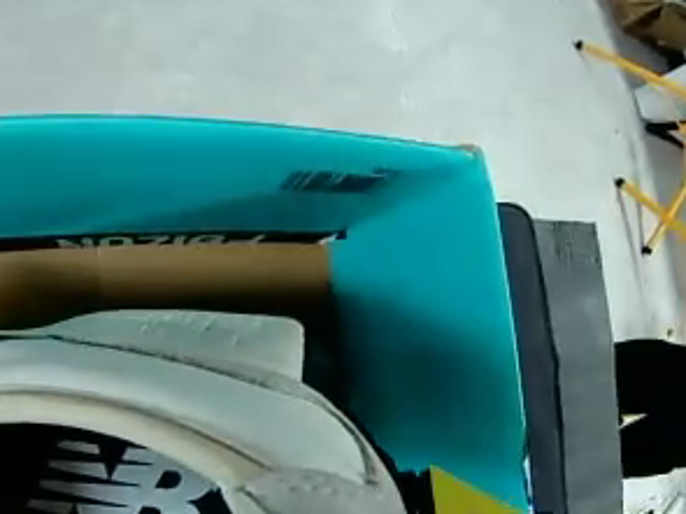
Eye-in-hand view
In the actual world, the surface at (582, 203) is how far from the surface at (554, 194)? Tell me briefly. About 0.15 meters, straight-line.
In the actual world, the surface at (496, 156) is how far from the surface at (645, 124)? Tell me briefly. About 1.13 meters, straight-line.
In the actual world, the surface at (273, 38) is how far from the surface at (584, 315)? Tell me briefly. About 1.11 meters, straight-line.
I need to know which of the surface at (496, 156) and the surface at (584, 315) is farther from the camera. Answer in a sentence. The surface at (496, 156) is deeper.
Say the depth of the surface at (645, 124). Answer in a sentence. I'd say 1.96 meters.
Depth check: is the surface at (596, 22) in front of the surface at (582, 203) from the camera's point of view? no
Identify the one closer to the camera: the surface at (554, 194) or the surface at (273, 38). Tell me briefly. the surface at (273, 38)
